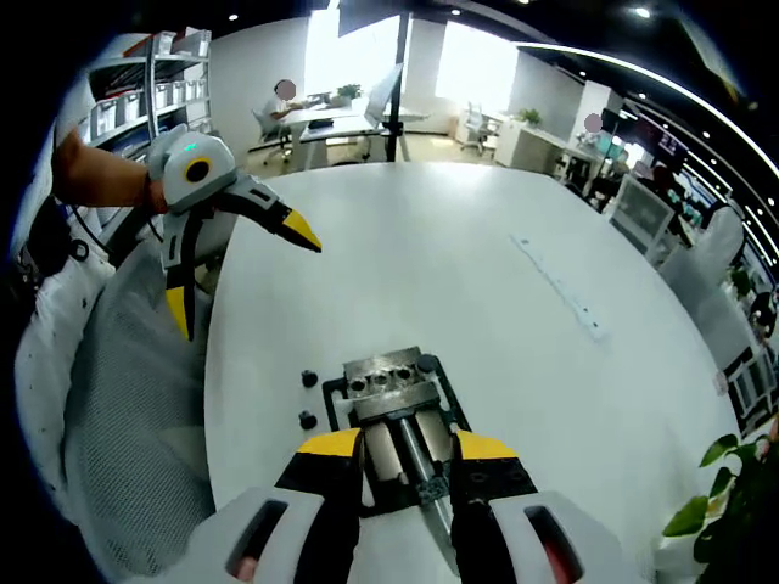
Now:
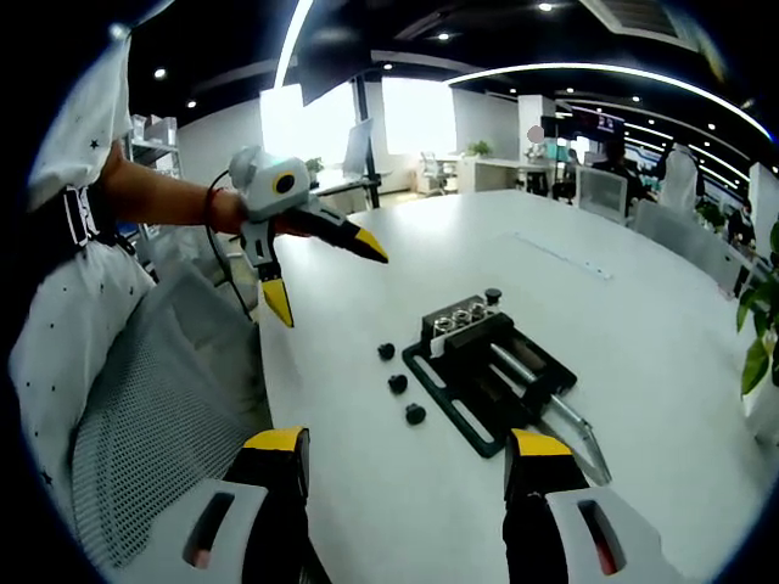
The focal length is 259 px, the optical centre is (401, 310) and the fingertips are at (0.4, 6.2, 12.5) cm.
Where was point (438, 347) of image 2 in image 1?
[342, 412]
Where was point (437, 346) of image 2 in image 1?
[344, 406]
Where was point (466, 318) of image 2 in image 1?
[386, 382]
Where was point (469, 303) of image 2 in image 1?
[402, 357]
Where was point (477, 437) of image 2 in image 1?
[360, 499]
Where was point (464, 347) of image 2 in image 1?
[369, 419]
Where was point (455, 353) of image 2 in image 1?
[358, 422]
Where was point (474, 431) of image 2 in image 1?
[358, 492]
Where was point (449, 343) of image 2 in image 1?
[355, 412]
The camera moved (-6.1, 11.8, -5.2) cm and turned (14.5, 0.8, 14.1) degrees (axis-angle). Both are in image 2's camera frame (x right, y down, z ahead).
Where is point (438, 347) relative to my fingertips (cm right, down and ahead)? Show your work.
Same point in image 1: (342, 412)
Lens distortion: small
Without the rotation = (342, 412) rotated by (-14.5, -0.8, -14.1) degrees = (368, 513)
Shift in y = 513 - 347 = 166 px
Pixels from centre = 513 - 310 = 203 px
Depth = (focal length · move down - pixels from centre · move ahead) / shift = (259 · 11.8 - 203 · (-5.2)) / 166 = (3056.2 - (-1055.6)) / 166 = 4111.8 / 166 = 24.8 cm
Right of the camera = (x - centre x) · depth / focal length = (438 - 401) · 24.8 / 259 = 3.5 cm
Down from the camera = (y - centre y) · depth / focal length = (347 - 310) · 24.8 / 259 = 3.5 cm
Offset = (right, down, depth) - fingertips = (3.5, 3.5, 24.8) - (0.4, 6.2, 12.5) = (3.1, -2.7, 12.3) cm
Between the fingers? no
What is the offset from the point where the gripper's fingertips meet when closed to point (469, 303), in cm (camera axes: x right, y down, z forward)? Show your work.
Same point in image 1: (402, 357)
Lens distortion: small
Without the rotation = (402, 357) rotated by (-14.5, -0.8, -14.1) degrees = (419, 427)
Shift in y = 427 - 303 = 124 px
Pixels from centre = 427 - 310 = 117 px
Depth = (focal length · move down - pixels from centre · move ahead) / shift = (259 · 11.8 - 117 · (-5.2)) / 124 = (3056.2 - (-608.4)) / 124 = 3664.6 / 124 = 29.6 cm
Right of the camera = (x - centre x) · depth / focal length = (469 - 401) · 29.6 / 259 = 7.8 cm
Down from the camera = (y - centre y) · depth / focal length = (303 - 310) · 29.6 / 259 = -0.8 cm
Offset = (right, down, depth) - fingertips = (7.8, -0.8, 29.6) - (0.4, 6.2, 12.5) = (7.4, -7.0, 17.1) cm
Between the fingers? no
